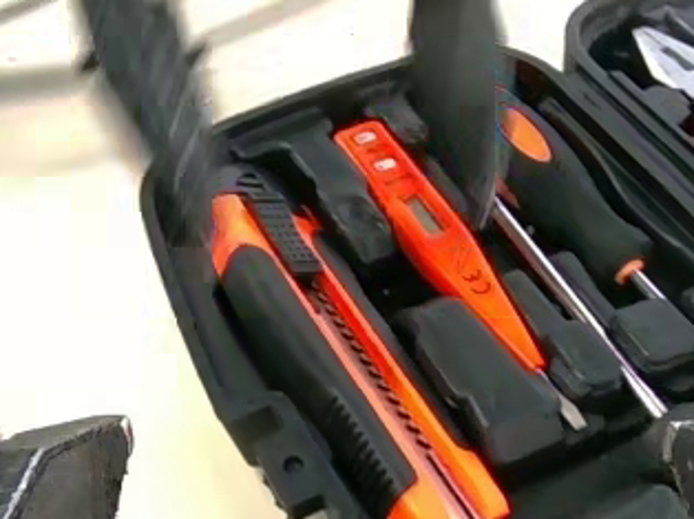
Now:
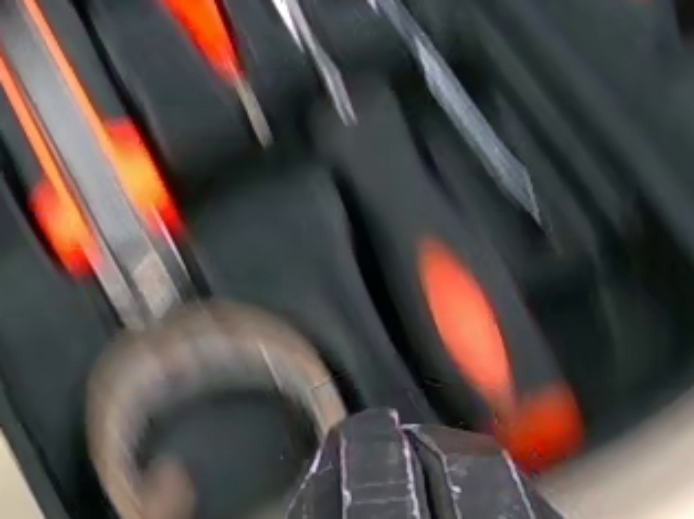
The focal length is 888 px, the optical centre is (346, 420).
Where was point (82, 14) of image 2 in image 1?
[391, 315]
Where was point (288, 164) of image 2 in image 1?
[602, 458]
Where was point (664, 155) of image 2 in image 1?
out of view
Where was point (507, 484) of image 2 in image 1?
moved
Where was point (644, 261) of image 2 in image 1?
out of view
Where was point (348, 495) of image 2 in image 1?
moved
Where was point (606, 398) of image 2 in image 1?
out of view
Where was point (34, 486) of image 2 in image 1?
out of view
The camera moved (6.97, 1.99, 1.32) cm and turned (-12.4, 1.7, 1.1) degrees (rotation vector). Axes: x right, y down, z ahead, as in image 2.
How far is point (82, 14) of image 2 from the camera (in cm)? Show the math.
Same point in image 1: (391, 315)
Lens distortion: small
Corrected for the turn = (391, 315) rotated by (12.4, -1.7, -1.1) degrees = (362, 111)
Disparity in x = 362 - 82 = 280 px
Pixels from centre = 362 - 346 = 16 px
Depth = (focal length * move right - pixels from centre * move ahead) / disparity = (888 * 6.97 - 16 * 1.32) / 280 = (6189.36 - 21.12) / 280 = 6168.24 / 280 = 22.0 cm
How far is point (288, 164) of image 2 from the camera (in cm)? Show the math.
Same point in image 1: (602, 458)
Lens distortion: small
Corrected for the turn = (602, 458) rotated by (12.4, -1.7, -1.1) degrees = (576, 260)
Disparity in x = 576 - 288 = 288 px
Pixels from centre = 576 - 346 = 230 px
Depth = (focal length * move right - pixels from centre * move ahead) / disparity = (888 * 6.97 - 230 * 1.32) / 288 = (6189.36 - 303.6) / 288 = 5885.76 / 288 = 20.4 cm
